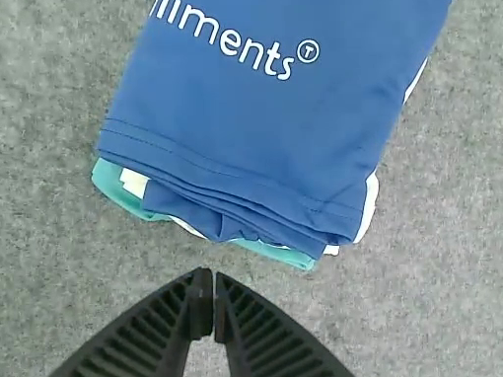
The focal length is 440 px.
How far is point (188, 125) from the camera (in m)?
0.233
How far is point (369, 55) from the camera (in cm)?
25.0
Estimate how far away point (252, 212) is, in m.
0.237
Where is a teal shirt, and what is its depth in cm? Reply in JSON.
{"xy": [117, 186], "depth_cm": 25.2}
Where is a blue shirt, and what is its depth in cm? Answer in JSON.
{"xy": [273, 92], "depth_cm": 24.6}
